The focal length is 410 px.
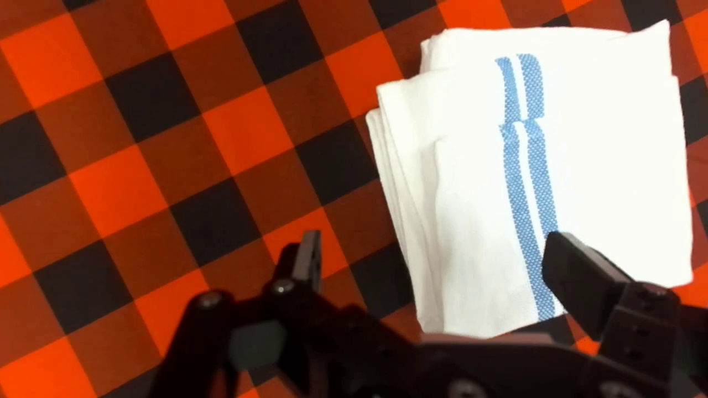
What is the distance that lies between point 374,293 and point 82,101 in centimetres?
20.3

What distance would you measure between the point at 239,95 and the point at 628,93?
0.738 ft

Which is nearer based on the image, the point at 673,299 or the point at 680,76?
the point at 673,299

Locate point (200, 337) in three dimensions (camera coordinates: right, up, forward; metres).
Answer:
(-0.036, -0.032, 0.095)

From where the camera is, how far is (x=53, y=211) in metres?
0.228

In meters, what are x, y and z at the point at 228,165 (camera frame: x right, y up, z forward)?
(-0.075, 0.021, 0.241)

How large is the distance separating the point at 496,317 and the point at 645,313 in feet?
0.410

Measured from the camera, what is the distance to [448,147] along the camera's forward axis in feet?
0.712

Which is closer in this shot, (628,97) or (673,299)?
(673,299)

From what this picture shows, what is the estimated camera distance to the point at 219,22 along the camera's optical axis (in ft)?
0.782

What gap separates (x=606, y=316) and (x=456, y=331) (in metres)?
0.103

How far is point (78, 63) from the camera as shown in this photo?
22.8cm

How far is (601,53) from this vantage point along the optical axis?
0.752ft

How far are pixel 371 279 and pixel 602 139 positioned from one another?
0.519ft

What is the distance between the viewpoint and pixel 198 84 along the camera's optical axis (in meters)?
0.237

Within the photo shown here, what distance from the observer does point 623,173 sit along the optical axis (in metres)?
0.235

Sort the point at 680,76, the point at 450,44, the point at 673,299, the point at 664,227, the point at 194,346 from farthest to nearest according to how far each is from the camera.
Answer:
the point at 680,76 > the point at 664,227 > the point at 450,44 > the point at 673,299 > the point at 194,346

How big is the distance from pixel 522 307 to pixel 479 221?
53 mm

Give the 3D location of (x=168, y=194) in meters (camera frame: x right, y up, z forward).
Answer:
(-0.108, 0.003, 0.236)

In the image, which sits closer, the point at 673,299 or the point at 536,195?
the point at 673,299

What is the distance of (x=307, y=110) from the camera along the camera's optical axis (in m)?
0.246

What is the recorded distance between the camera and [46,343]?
0.754 feet

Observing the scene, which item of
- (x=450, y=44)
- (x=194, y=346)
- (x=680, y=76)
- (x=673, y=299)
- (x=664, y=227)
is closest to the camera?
(x=194, y=346)
